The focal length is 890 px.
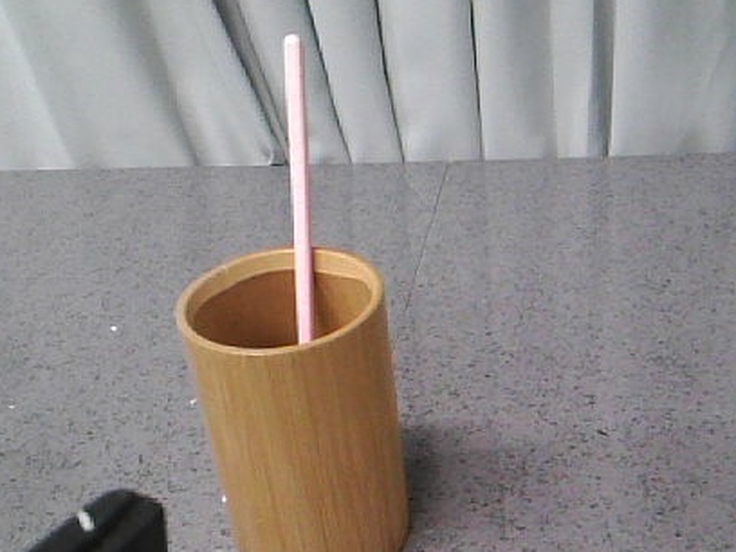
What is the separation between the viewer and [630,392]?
18.79 inches

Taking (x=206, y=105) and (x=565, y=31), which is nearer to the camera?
(x=565, y=31)

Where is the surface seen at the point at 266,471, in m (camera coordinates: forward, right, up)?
(0.350, -0.040, -0.077)

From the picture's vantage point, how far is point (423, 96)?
757 millimetres

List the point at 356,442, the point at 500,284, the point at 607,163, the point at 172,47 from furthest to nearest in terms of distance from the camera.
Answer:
the point at 172,47 → the point at 607,163 → the point at 500,284 → the point at 356,442

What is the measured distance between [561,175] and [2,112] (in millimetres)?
513

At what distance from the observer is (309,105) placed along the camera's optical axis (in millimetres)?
781

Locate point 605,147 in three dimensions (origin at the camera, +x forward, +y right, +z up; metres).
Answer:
(0.757, 0.204, 0.111)

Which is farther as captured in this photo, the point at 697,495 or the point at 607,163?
the point at 607,163

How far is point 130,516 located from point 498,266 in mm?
522

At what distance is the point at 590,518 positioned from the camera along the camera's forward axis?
1.321 ft

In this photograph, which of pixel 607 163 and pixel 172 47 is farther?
pixel 172 47

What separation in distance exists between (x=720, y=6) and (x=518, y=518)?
470 mm

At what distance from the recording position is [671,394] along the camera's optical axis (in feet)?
1.546

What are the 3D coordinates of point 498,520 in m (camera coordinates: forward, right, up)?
(0.409, 0.061, -0.114)

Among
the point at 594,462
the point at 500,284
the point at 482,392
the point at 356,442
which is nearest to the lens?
the point at 356,442

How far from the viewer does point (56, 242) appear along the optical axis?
0.728 meters

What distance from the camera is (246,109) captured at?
78.7 cm

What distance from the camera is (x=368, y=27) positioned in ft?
2.437

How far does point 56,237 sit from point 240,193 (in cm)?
14.9

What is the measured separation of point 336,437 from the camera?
0.344 m

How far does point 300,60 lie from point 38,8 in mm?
492

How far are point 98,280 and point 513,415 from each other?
1.123 feet
